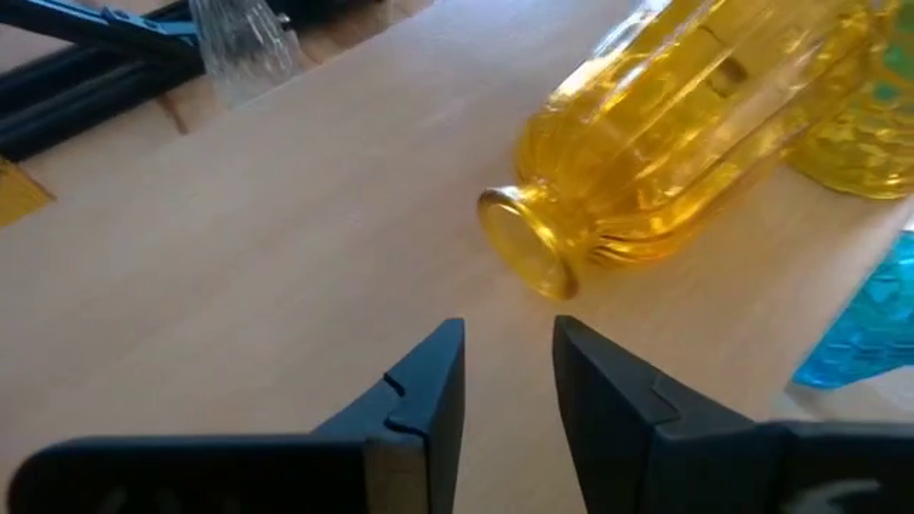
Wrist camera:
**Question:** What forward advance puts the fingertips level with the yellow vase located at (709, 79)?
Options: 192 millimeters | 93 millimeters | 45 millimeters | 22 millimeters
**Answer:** 45 millimeters

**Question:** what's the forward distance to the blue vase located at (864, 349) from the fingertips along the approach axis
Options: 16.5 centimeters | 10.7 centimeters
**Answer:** 10.7 centimeters

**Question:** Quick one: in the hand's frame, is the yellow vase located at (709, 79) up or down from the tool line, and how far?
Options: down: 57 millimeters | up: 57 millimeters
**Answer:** up: 57 millimeters

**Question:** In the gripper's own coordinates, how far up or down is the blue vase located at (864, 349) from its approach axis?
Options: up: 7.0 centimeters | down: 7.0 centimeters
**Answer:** down: 7.0 centimeters

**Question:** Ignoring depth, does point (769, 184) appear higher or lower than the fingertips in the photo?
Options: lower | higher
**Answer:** higher

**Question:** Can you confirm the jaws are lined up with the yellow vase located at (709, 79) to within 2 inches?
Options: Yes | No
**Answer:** No

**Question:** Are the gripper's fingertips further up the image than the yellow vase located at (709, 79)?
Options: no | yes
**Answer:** no

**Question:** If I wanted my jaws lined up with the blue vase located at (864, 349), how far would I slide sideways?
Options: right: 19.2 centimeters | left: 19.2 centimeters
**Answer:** right: 19.2 centimeters

